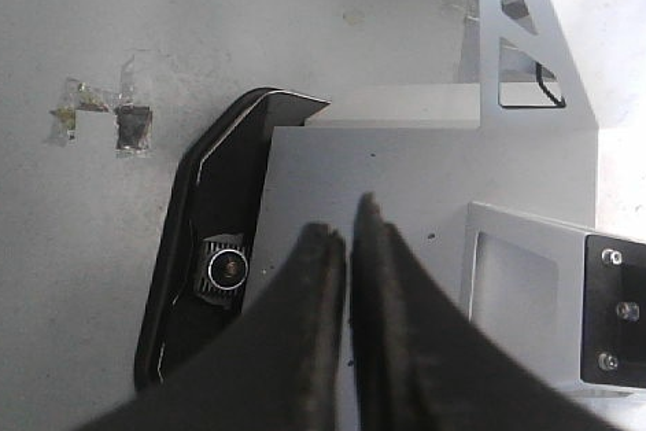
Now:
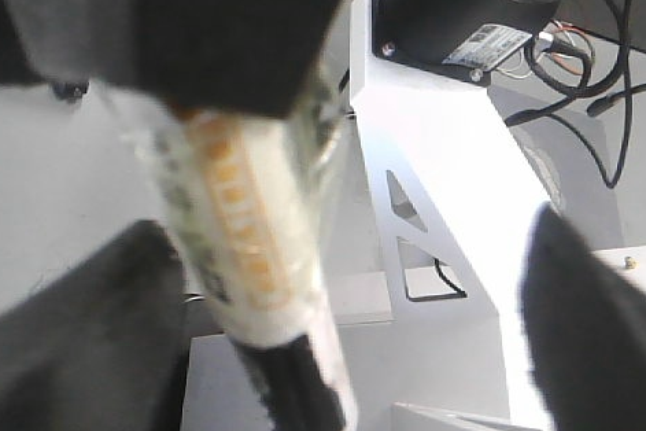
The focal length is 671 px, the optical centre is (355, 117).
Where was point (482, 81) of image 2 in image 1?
out of view
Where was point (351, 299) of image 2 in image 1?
[435, 107]
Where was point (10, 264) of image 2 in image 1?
[104, 40]
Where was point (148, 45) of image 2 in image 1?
moved
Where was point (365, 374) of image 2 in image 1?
[445, 173]
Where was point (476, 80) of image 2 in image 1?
out of view
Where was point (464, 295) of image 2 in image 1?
[563, 107]
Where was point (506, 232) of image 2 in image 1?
[624, 43]
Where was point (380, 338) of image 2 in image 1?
[465, 141]
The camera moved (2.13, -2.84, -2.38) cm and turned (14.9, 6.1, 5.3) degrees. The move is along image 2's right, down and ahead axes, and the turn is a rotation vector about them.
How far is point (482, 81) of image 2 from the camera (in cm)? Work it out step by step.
Match in image 1: out of view, so can't triangulate
Estimated depth ≈ 48.9 cm
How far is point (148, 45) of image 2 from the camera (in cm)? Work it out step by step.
Match in image 1: it moved, so can't triangulate
Estimated depth ≈ 6.0 cm
